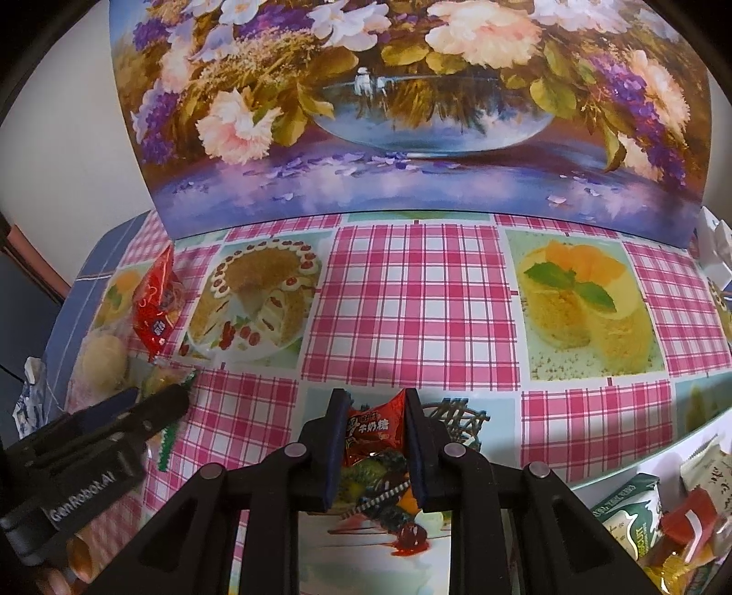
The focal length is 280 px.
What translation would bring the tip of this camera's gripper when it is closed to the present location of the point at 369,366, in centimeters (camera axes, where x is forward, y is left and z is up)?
(2.3, 0.2, 1.2)

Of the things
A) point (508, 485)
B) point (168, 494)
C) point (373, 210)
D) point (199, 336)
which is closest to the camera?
point (508, 485)

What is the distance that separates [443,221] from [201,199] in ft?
0.755

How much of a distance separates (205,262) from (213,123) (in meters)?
0.131

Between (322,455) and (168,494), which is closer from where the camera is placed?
(322,455)

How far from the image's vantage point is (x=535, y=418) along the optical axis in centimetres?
12.1

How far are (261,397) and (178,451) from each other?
81 mm

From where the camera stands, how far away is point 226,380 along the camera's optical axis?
16.5cm

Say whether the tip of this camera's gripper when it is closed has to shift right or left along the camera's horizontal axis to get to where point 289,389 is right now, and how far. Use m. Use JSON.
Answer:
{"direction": "left", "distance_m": 0.048}

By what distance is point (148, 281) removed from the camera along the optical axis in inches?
6.24

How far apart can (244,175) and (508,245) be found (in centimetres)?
22.0

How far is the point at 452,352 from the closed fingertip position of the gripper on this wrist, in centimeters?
5.0

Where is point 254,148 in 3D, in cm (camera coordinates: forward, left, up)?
(18.4, 9.5, 14.1)

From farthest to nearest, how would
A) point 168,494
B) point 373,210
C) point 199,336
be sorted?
point 373,210, point 199,336, point 168,494

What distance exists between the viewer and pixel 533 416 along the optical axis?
121 millimetres

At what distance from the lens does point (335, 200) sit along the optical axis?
8.28 inches

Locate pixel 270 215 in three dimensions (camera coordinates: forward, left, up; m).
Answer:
(0.230, 0.091, 0.097)

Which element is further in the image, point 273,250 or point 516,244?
point 273,250

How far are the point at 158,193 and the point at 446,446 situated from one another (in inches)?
13.69

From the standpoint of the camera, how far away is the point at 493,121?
0.140m

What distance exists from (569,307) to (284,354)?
7.11 inches

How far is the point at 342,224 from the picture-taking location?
0.214 meters

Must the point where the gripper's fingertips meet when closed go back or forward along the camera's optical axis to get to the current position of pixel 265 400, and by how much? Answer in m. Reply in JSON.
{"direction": "forward", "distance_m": 0.024}

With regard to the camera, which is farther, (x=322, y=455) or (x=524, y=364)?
(x=524, y=364)

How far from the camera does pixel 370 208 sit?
0.689 ft

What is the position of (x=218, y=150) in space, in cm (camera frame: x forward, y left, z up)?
(18.5, 13.3, 15.0)

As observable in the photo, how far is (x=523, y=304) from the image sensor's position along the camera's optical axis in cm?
15.2
